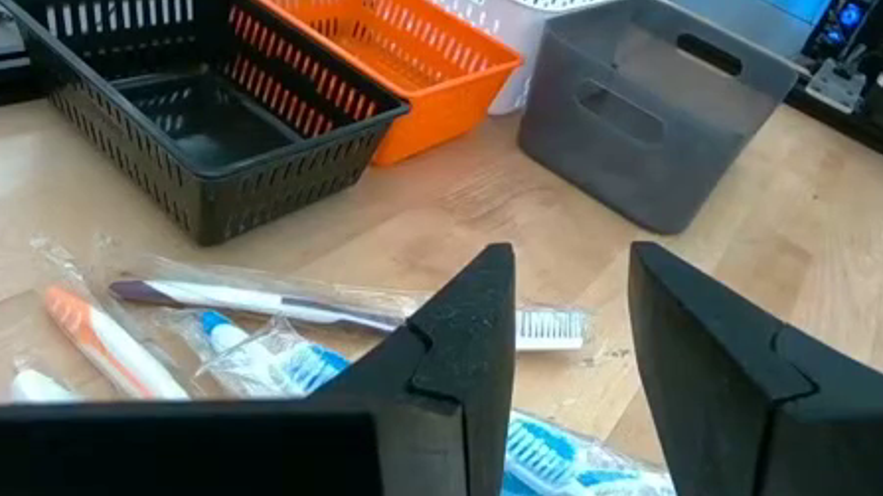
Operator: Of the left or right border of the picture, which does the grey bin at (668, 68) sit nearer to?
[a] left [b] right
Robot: [b]
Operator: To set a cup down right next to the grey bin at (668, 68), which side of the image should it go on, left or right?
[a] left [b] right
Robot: [b]
